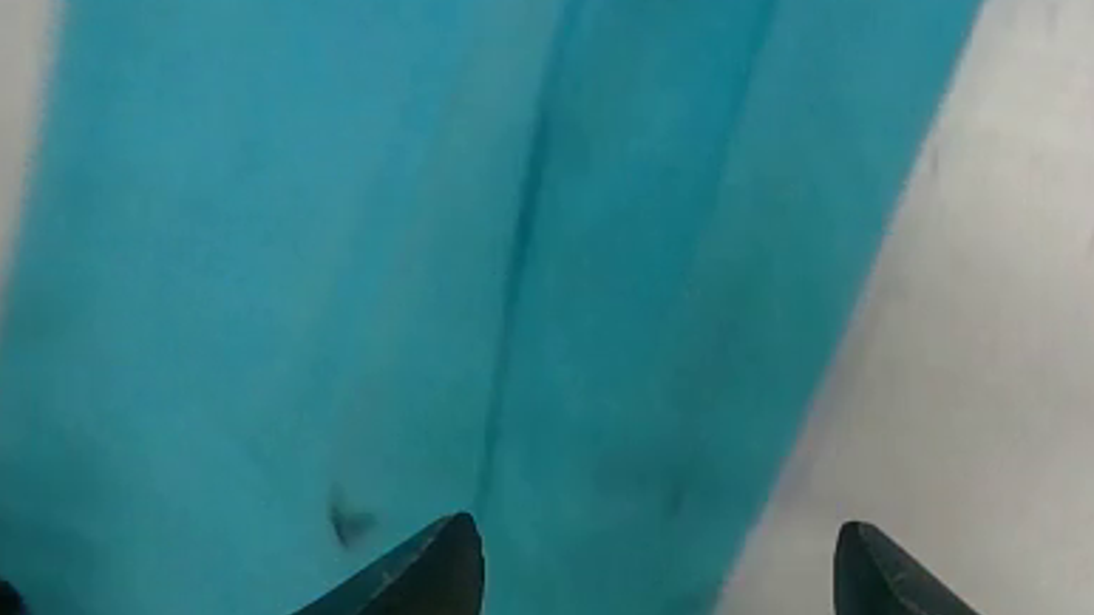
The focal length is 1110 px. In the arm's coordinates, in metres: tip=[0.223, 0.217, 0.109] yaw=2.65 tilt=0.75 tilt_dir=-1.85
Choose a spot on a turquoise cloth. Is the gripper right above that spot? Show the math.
Turquoise cloth: pixel (508, 63)
Spot straight below the gripper: (752, 443)
Error right in the picture ≈ -0.049 m
Error up in the picture ≈ 0.077 m
Picture right, in the arm's axes = (cos(yaw), sin(yaw)) = (cos(2.65), sin(2.65)) = (-0.882, 0.472)
Picture up, in the arm's axes = (-sin(yaw), cos(yaw)) = (-0.472, -0.882)
Move = error right · picture right + error up · picture up = -0.049 · (-0.882, 0.472) + 0.077 · (-0.472, -0.882) = (0.007, -0.091) m
New position = tip + move = (0.223, 0.217) + (0.007, -0.091) = (0.230, 0.126) m
Distance to move = √(0.007² + (-0.091)²) = 0.091 m
Lined up (within 0.02 m)? 0.091 ≥ 0.02, so no
